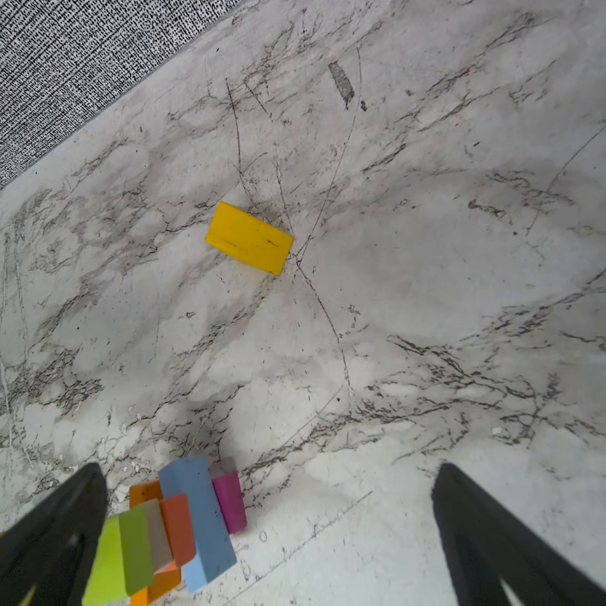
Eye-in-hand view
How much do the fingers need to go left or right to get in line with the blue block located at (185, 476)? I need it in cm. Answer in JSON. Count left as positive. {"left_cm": 5}
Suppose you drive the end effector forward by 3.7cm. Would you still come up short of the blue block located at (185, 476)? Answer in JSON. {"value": true}
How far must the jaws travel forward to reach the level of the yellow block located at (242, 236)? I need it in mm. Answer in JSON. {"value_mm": 167}
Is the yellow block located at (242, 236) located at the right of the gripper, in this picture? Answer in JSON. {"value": false}
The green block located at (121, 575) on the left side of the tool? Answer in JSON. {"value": true}
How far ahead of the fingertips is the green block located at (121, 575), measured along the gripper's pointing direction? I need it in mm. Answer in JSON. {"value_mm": 17}
